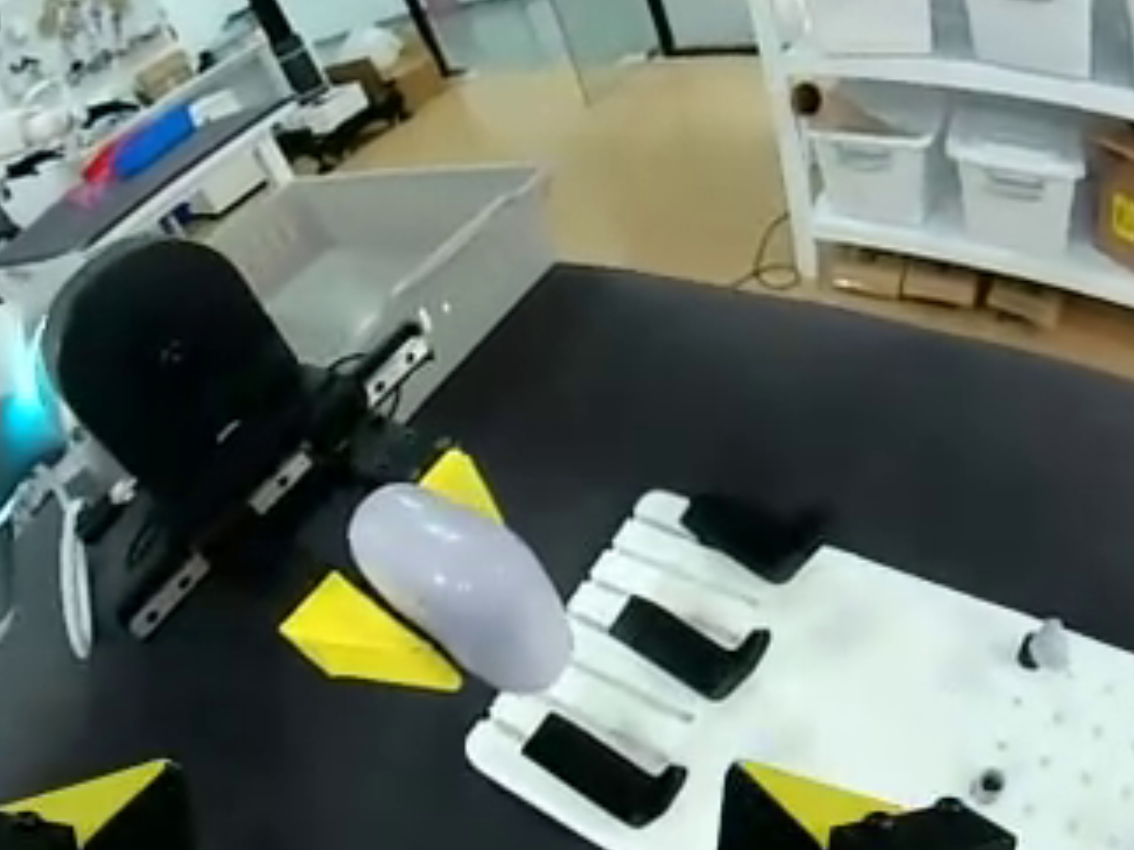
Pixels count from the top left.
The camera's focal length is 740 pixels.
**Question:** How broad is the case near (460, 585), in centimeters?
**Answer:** Around 2.7 centimeters.

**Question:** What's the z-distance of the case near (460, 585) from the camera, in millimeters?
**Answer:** Around 146 millimeters.

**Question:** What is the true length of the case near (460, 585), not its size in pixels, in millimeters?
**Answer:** Around 55 millimeters.

